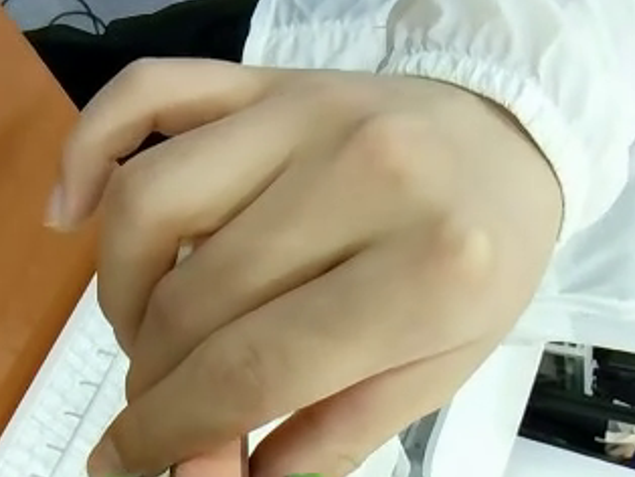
The camera sees the spot at pixel (13, 1) at a depth of one hundred twenty-eight centimetres.
The distance from the camera to the spot at pixel (441, 431) exceeds that to the spot at pixel (168, 112) by ninety-eight centimetres.
Taking the spot at pixel (312, 322) as the reference, the spot at pixel (51, 138) is farther away by thirty-three centimetres.
From where the picture was taken, the spot at pixel (154, 316) is about sixteen centimetres away.
The spot at pixel (494, 441) sits one hundred forty-nine centimetres from the camera.
